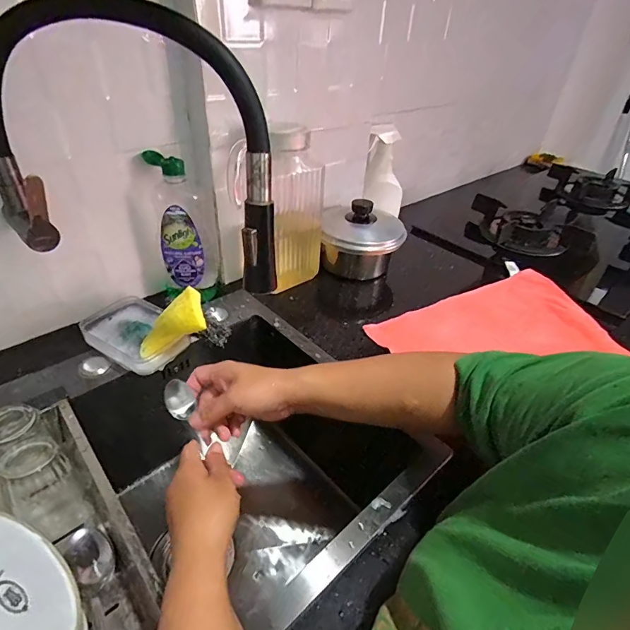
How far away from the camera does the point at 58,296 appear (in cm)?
55.7

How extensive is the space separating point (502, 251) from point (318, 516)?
666mm

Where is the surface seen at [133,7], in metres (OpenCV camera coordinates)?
(-0.146, -0.248, 0.323)

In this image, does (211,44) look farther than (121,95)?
No

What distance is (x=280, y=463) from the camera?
68.0cm

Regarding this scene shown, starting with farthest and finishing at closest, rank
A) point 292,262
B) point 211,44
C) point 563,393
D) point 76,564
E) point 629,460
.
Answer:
point 292,262, point 76,564, point 211,44, point 563,393, point 629,460

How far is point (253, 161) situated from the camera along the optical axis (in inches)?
13.96

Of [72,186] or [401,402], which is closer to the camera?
[401,402]

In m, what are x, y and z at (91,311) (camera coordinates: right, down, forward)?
(-0.330, -0.006, 0.590)

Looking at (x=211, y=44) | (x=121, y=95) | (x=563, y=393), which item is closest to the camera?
(x=563, y=393)

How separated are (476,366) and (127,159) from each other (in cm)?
51.2

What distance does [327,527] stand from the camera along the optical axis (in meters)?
0.602

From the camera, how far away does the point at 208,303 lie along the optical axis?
0.672 metres

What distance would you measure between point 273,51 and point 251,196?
12.87 inches

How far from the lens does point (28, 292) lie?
1.749ft

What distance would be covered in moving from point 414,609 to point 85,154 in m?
0.597

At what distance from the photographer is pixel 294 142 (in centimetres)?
57.5

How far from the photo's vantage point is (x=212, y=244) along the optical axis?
647 millimetres

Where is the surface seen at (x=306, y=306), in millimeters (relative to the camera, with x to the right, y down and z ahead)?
(-13, -15, 663)

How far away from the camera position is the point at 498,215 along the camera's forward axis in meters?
0.962

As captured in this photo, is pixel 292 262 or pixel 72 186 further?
pixel 292 262

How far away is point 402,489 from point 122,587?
285 mm

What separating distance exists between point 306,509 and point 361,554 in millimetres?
284
